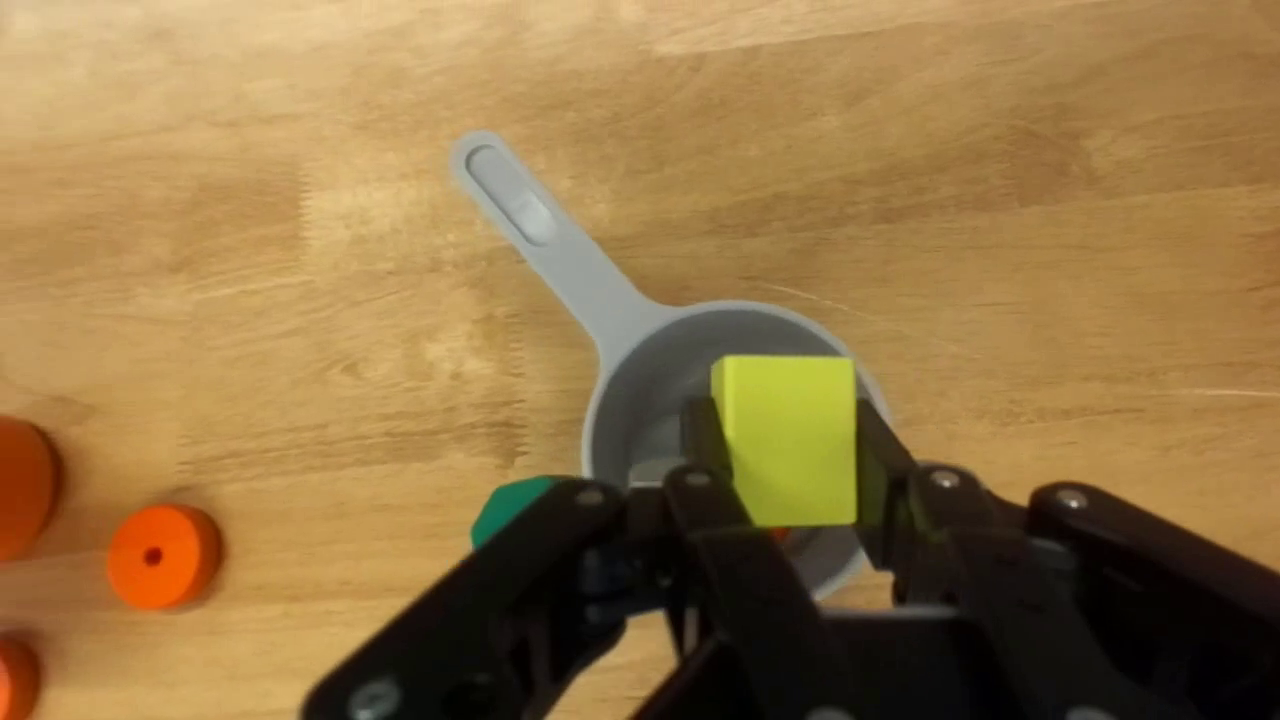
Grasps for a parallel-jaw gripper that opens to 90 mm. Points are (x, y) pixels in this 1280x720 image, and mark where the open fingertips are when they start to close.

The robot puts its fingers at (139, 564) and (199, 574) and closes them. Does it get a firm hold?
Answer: No

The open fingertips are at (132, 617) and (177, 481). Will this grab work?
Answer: Yes

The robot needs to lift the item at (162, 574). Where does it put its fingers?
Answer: [[170, 475], [174, 635]]

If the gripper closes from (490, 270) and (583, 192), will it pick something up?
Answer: Yes

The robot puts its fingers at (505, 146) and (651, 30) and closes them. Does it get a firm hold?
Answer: No

